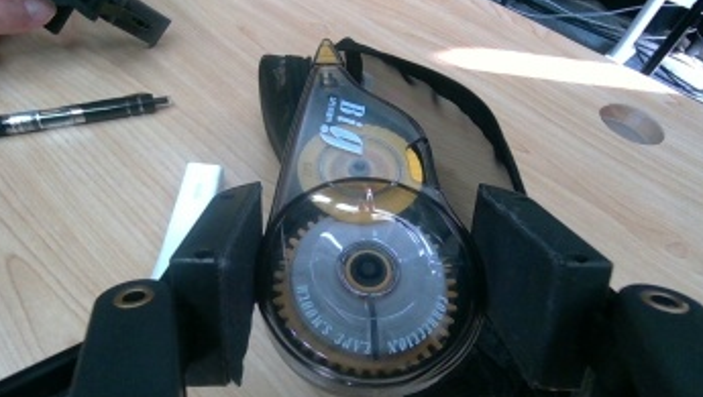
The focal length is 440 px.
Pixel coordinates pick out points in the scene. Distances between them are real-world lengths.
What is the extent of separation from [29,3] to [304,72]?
194 millimetres

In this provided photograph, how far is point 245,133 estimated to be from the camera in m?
0.285

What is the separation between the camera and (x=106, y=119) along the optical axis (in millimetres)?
270

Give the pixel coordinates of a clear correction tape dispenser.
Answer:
(355, 208)

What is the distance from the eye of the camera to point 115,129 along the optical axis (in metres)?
0.268

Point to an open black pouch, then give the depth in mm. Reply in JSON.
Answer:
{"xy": [463, 106], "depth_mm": 216}

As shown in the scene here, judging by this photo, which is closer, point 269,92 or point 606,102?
point 269,92

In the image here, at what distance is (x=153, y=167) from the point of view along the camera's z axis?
0.253 m

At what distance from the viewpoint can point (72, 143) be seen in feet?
0.834

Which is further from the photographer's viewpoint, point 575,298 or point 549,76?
point 549,76

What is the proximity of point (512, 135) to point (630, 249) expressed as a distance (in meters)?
0.107

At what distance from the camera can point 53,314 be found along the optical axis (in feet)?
0.624

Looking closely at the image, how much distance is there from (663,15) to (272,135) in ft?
6.389

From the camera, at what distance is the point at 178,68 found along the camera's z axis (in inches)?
12.46

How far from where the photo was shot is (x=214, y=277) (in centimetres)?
6.9

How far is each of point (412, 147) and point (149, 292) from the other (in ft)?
0.251

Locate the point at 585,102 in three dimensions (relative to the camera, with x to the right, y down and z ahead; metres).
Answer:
(0.191, -0.078, 0.374)

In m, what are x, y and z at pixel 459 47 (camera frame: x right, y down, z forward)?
(0.095, -0.134, 0.398)

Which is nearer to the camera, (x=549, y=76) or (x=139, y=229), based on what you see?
(x=139, y=229)
